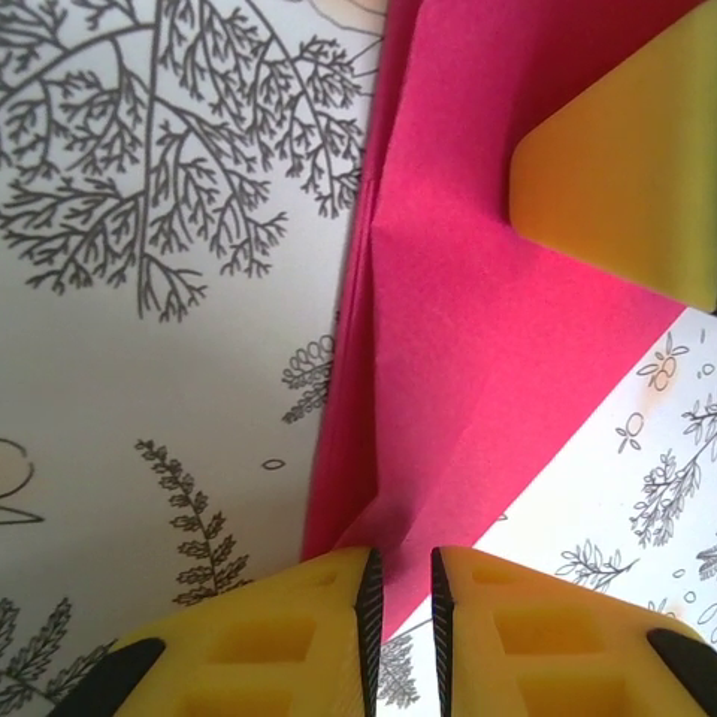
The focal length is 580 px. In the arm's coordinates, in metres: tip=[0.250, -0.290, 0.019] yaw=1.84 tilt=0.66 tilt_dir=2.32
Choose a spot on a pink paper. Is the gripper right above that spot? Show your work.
Pink paper: at (465, 372)
Spot straight below the gripper: (389, 560)
Error right in the image ≈ 0.015 m
Error up in the image ≈ 0.031 m
Image right, in the arm's axes = (cos(yaw), sin(yaw)) = (cos(1.84), sin(1.84)) = (-0.266, 0.964)
Image up, in the arm's axes = (-sin(yaw), cos(yaw)) = (-0.964, -0.266)
Move = error right × image right + error up × image up = 0.015 × (-0.266, 0.964) + 0.031 × (-0.964, -0.266) = (-0.034, 0.006) m
Goal = tip + move = (0.250, -0.290) + (-0.034, 0.006) = (0.216, -0.284) m
Distance to move = √((-0.034)² + 0.006²) = 0.035 m
Lined up (within 0.02 m)? 0.035 ≥ 0.02, so no
